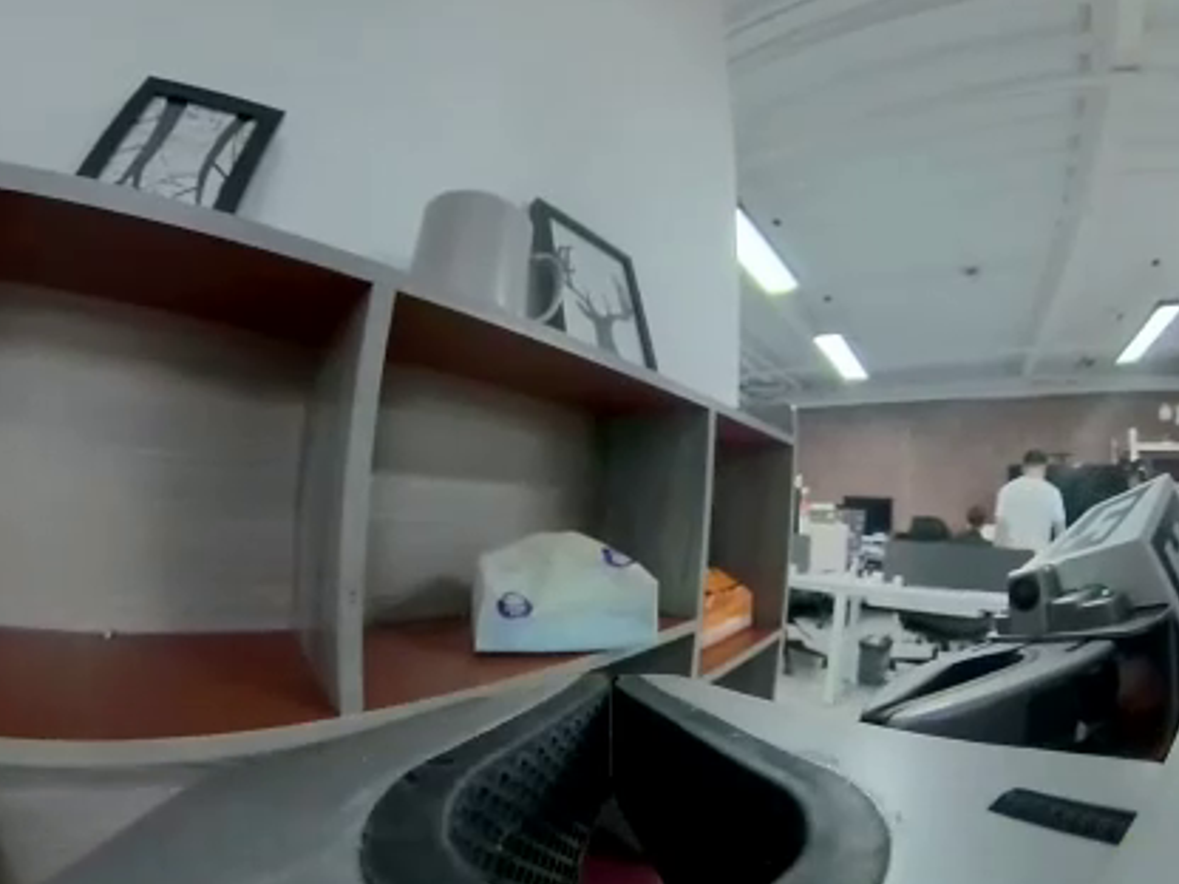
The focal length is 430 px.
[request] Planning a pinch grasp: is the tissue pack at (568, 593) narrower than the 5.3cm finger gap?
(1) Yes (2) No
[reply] 2
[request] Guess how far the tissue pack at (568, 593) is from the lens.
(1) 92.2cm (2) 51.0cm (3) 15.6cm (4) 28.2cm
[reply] 4
